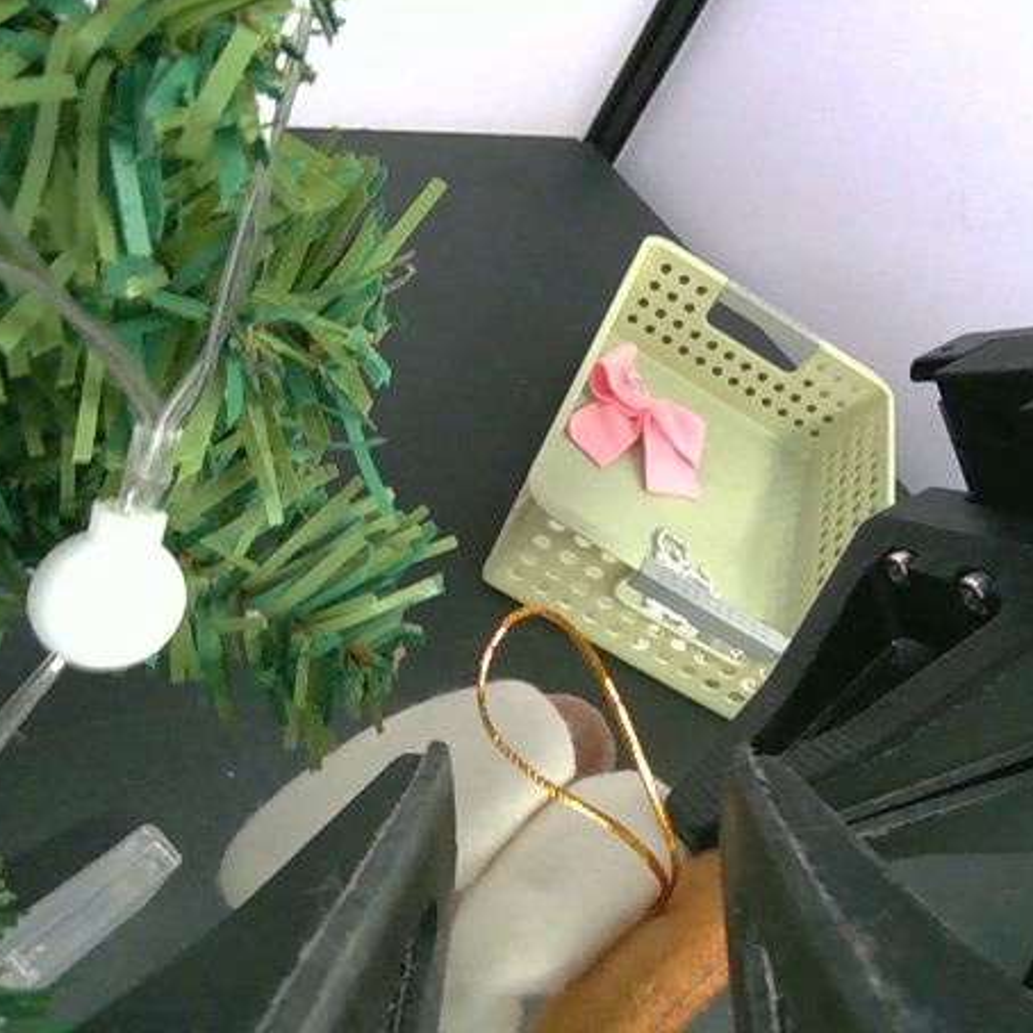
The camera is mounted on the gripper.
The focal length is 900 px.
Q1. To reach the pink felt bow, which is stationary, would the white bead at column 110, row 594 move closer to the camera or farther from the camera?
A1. farther

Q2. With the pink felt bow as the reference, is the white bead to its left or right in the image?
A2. left

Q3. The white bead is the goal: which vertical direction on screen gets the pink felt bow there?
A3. down

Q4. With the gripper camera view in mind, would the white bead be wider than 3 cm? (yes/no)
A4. no

